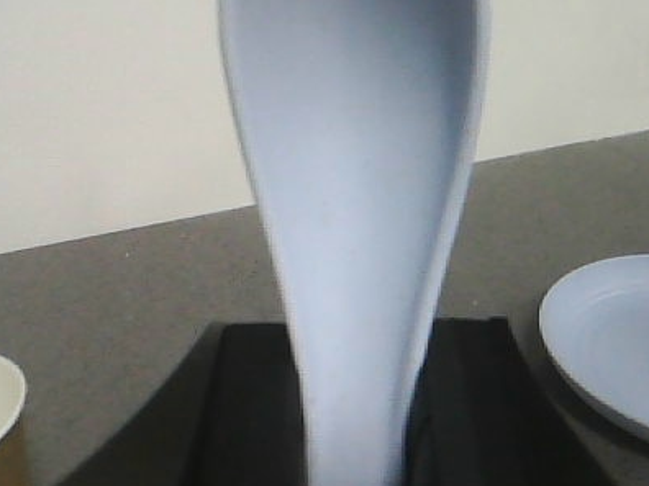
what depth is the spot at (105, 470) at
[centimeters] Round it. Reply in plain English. In camera coordinates, the spot at (105, 470) has a depth of 8 centimeters.
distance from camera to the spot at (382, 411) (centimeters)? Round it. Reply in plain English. The range from the camera to the spot at (382, 411) is 10 centimeters.
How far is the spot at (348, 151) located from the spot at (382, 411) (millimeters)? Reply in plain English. As the crow flies, the spot at (348, 151) to the spot at (382, 411) is 37 millimeters.
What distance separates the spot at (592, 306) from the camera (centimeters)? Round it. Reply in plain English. The spot at (592, 306) is at a depth of 61 centimeters.
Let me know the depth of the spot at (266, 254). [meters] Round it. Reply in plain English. In this image, the depth of the spot at (266, 254) is roughly 0.72 meters.
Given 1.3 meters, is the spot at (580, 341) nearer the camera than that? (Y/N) Y
